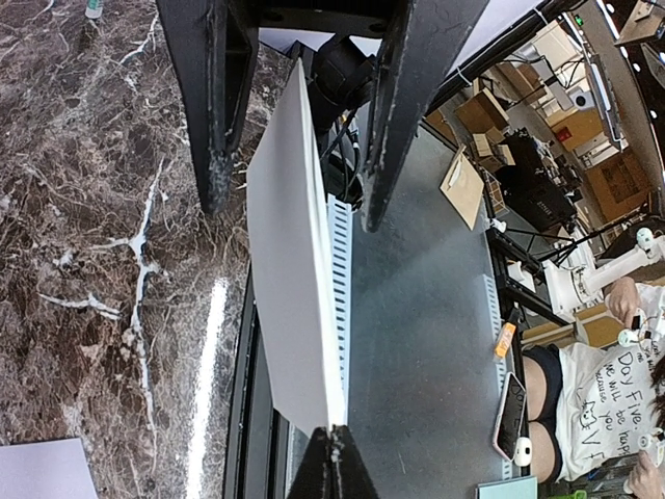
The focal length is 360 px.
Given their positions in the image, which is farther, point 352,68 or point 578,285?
point 578,285

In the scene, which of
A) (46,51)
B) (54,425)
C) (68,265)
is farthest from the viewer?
(46,51)

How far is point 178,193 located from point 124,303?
124 mm

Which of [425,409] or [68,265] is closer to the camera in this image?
[68,265]

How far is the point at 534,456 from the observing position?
0.611 meters

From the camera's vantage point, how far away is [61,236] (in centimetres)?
24.6

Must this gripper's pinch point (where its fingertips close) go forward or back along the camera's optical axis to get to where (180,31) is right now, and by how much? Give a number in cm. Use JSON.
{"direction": "back", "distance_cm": 2.1}

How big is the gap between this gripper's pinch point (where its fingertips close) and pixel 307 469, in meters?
0.025

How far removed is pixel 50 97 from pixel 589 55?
75.7 centimetres

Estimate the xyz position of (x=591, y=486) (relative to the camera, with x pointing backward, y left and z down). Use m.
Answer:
(-1.689, -1.960, 1.717)

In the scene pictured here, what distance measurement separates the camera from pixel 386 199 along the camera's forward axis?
97 millimetres

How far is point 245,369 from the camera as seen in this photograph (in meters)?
0.303

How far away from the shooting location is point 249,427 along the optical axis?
28.2cm

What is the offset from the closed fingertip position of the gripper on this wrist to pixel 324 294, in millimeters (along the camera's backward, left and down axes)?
(-1, 2, -43)

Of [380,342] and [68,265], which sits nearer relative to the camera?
[68,265]

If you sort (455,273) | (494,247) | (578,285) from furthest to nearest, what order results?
(578,285)
(494,247)
(455,273)

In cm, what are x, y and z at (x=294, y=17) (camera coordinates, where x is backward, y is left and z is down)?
(-11.2, 1.1, -8.6)

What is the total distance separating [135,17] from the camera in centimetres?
38.1

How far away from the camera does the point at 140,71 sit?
35.6cm

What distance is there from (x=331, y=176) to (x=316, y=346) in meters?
0.413

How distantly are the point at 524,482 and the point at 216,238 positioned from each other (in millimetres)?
622

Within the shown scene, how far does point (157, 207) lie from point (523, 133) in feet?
12.246

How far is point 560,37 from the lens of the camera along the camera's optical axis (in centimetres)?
360.8

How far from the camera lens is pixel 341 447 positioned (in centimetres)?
7.8

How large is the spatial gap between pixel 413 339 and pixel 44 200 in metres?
0.444

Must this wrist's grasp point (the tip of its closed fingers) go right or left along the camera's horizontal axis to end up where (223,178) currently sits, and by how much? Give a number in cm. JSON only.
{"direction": "left", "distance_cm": 3.3}

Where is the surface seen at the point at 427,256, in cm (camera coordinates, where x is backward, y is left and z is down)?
(-54.1, -16.2, 0.8)
